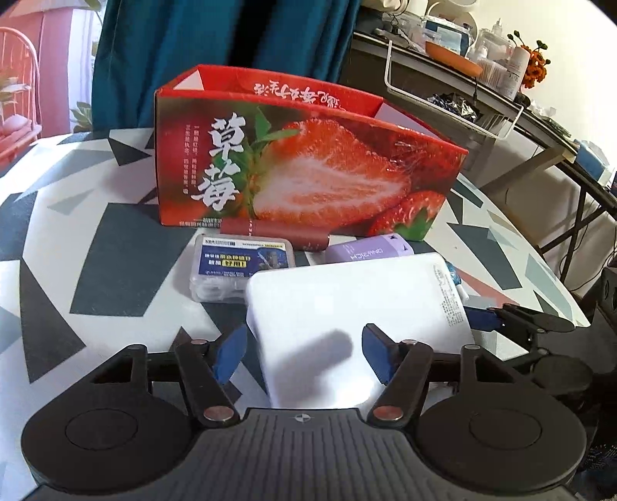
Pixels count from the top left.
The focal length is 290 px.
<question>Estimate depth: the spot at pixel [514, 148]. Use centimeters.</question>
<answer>96.8 cm</answer>
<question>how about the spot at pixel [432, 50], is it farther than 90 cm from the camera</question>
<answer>No</answer>
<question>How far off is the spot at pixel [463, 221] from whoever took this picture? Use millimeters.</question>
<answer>428 mm</answer>
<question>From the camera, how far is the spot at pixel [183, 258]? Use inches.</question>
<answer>9.1 in</answer>
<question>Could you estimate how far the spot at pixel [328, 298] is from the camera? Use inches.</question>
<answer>6.7 in</answer>
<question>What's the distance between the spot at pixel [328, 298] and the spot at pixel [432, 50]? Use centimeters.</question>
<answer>61.1 cm</answer>
